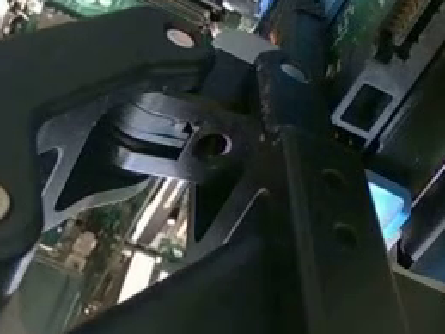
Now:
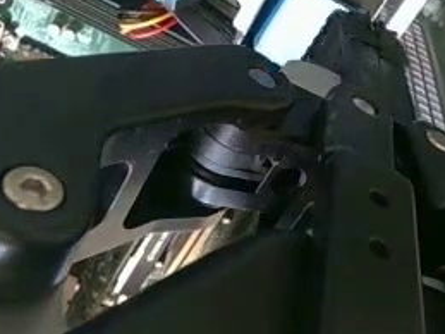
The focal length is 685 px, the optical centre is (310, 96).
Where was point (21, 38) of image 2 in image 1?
[45, 1]
